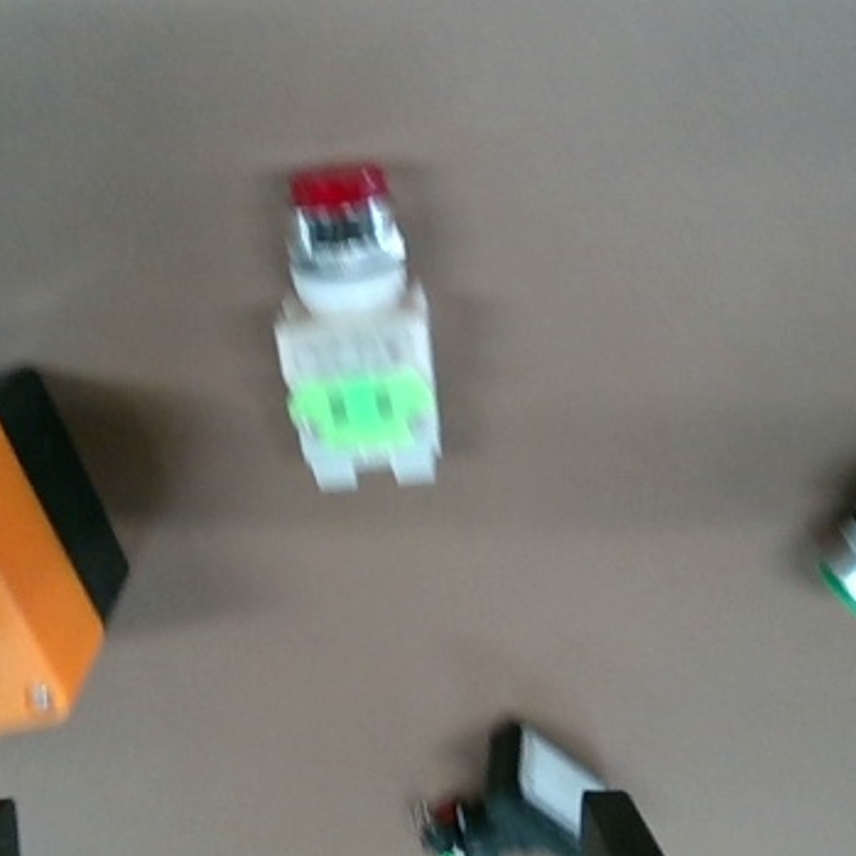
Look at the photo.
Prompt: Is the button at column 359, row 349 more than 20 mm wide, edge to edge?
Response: Yes.

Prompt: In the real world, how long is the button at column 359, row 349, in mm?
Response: 79

